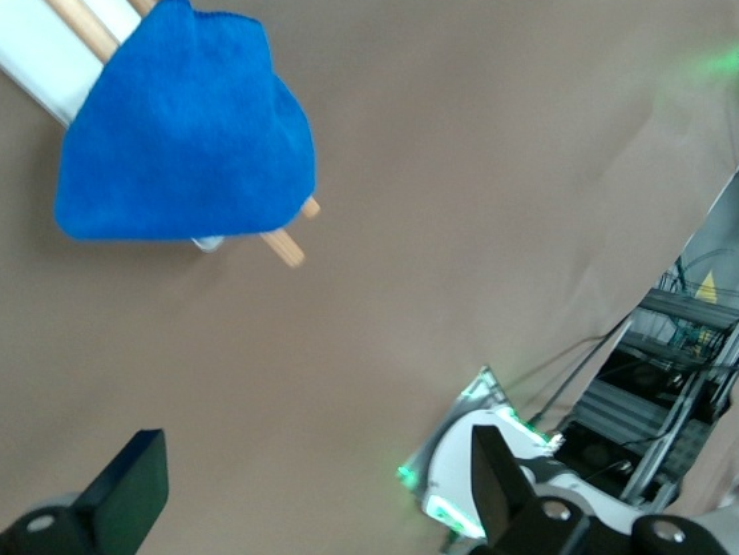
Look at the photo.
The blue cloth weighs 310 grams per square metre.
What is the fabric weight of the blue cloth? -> 310 grams per square metre
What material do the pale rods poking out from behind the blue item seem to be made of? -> wood
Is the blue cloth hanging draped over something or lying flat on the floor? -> draped over something
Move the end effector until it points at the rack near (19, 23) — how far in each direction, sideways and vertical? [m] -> 0.216 m left, 0.193 m up
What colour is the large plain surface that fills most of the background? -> brownish beige
